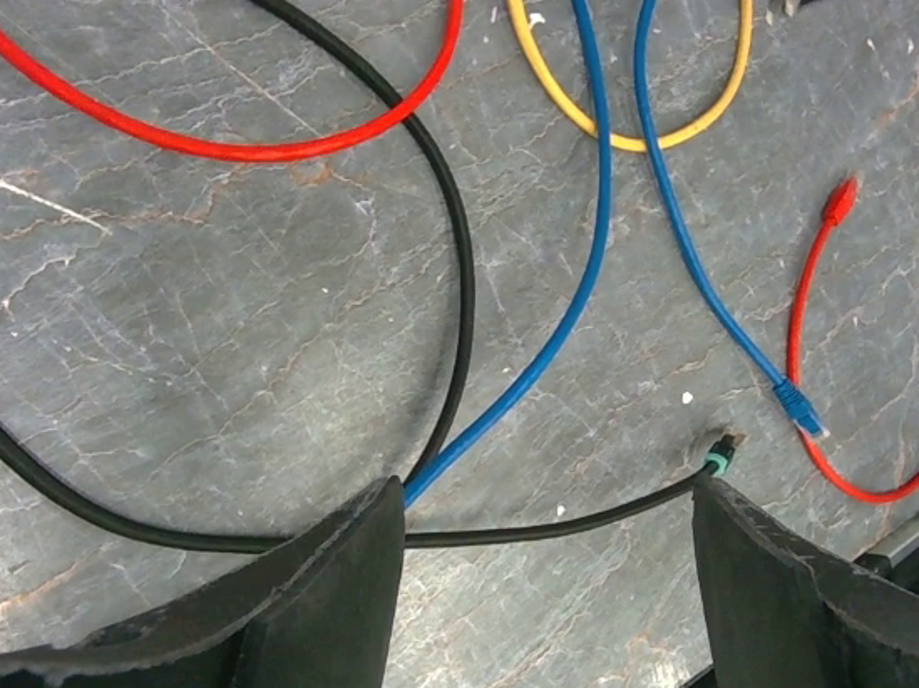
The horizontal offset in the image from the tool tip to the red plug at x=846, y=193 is 7.3 in right.
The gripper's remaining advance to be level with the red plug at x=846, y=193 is 12.3 in.
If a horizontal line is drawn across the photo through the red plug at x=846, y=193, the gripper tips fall below it.
